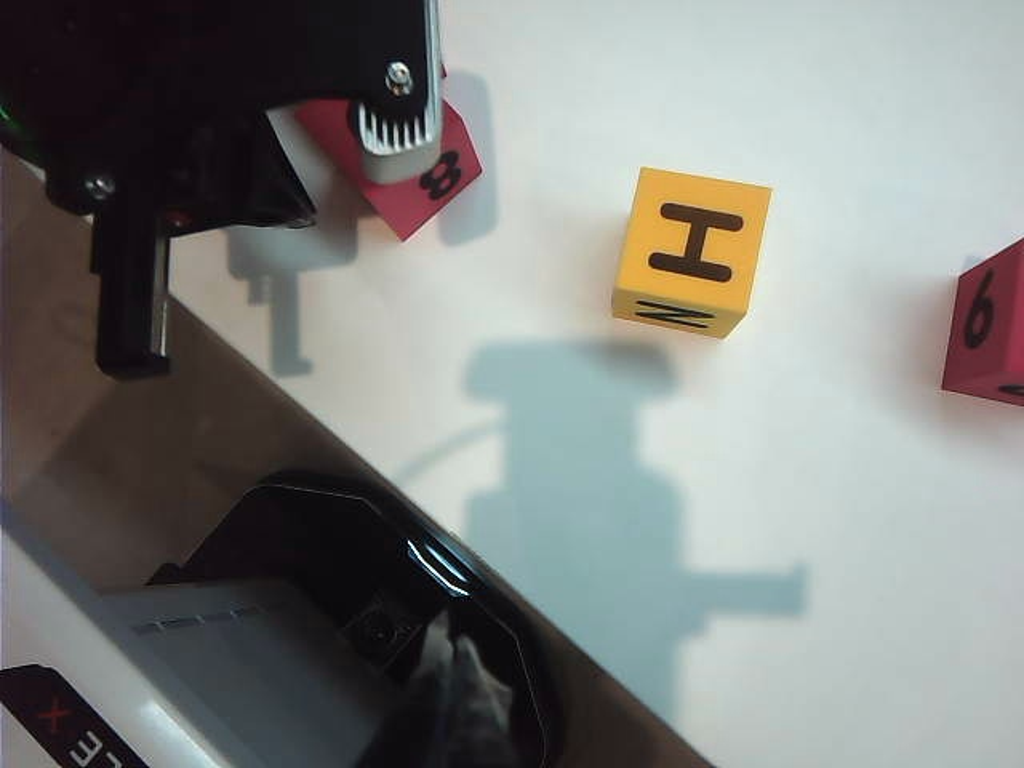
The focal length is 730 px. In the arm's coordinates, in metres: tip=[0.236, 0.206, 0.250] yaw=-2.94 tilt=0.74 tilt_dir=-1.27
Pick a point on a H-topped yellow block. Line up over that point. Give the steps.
H-topped yellow block: pixel (688, 264)
Spot straight below the gripper: (552, 563)
Gap right in the image: about 0.053 m
Gap up in the image: about 0.113 m
Image right, in the arm's axes = (cos(yaw), sin(yaw)) = (cos(-2.94), sin(-2.94)) = (-0.980, -0.200)
Image up, in the arm's axes = (-sin(yaw), cos(yaw)) = (0.200, -0.980)
Move = gap right * image right + gap up * image up = 0.053 * (-0.980, -0.200) + 0.113 * (0.200, -0.980) = (-0.029, -0.121) m
New position = tip + move = (0.236, 0.206) + (-0.029, -0.121) = (0.207, 0.085) m
Distance to move = sqrt((-0.029)^2 + (-0.121)^2) = 0.124 m
Lined up before moving (within 0.02 m)? 0.124 >= 0.02, so no
